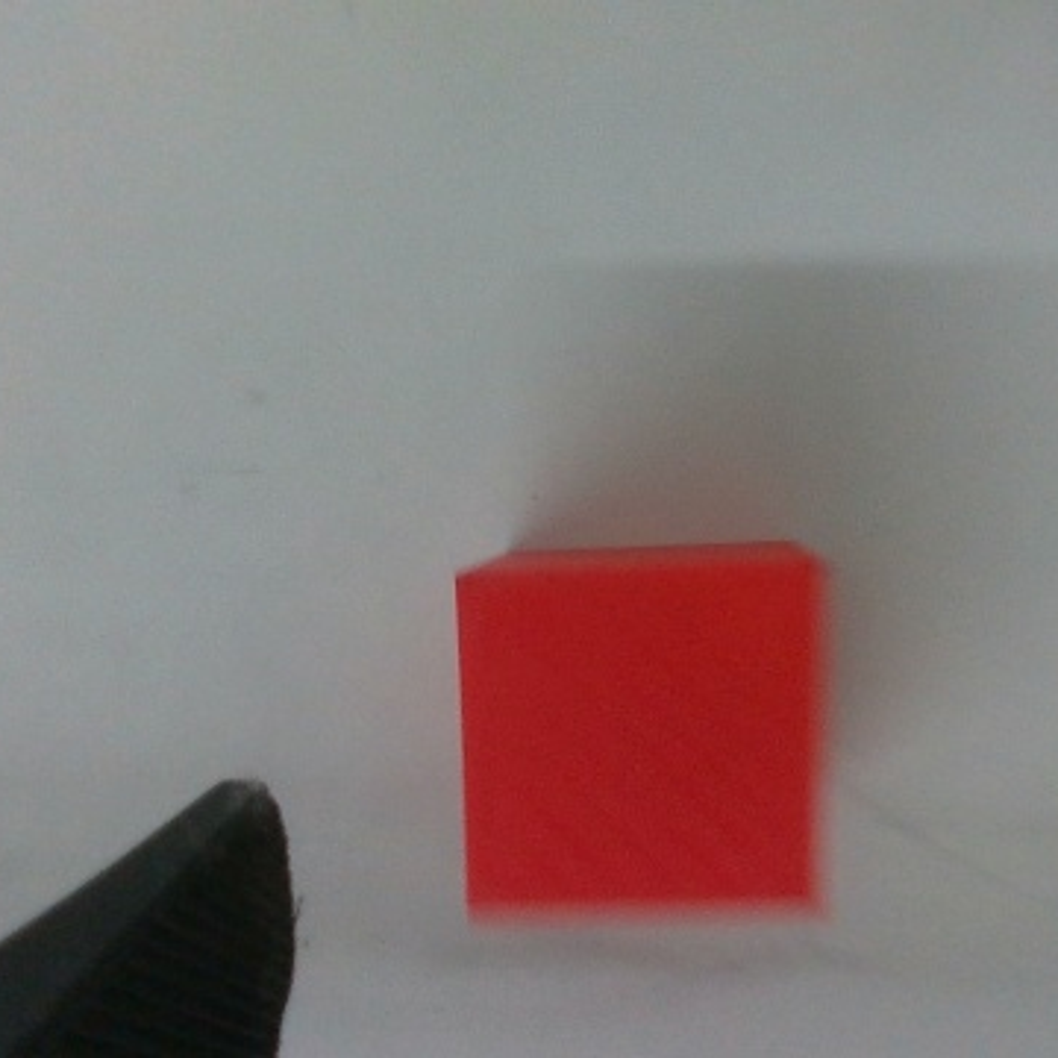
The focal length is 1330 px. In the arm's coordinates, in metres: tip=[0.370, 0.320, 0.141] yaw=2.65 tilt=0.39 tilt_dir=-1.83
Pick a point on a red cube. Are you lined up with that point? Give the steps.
Red cube: at (642, 648)
Where the gripper would land: (714, 770)
Gap right in the image ≈ -0.010 m
Gap up in the image ≈ 0.017 m
Image right, in the arm's axes = (cos(yaw), sin(yaw)) = (cos(2.65), sin(2.65)) = (-0.882, 0.472)
Image up, in the arm's axes = (-sin(yaw), cos(yaw)) = (-0.472, -0.882)
Move = gap right × image right + gap up × image up = -0.010 × (-0.882, 0.472) + 0.017 × (-0.472, -0.882) = (0.001, -0.020) m
New position = tip + move = (0.370, 0.320) + (0.001, -0.020) = (0.371, 0.300) m
Length of the move = √(0.001² + (-0.020)²) = 0.02002 m
Lined up (within 0.02 m)? 0.02002 ≥ 0.02, so no
